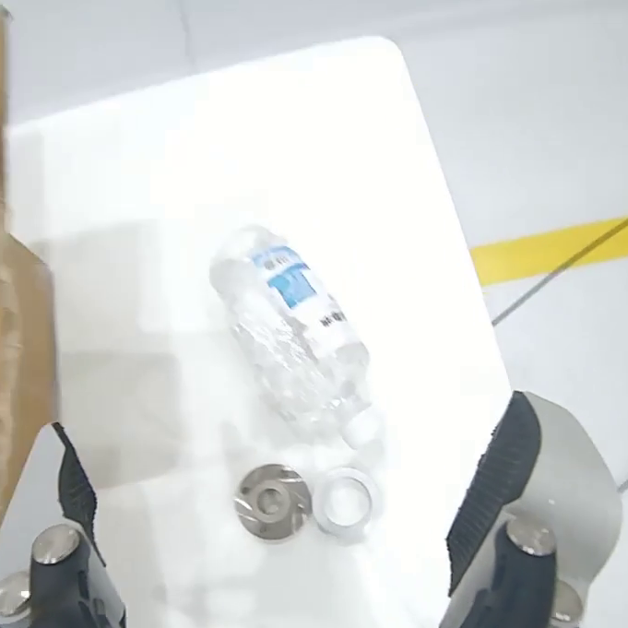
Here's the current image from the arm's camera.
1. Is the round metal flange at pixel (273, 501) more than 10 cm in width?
No
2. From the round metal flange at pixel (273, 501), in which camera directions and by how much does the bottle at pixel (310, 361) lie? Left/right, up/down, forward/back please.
Right by 2.7 cm, up by 10.1 cm and back by 0.1 cm
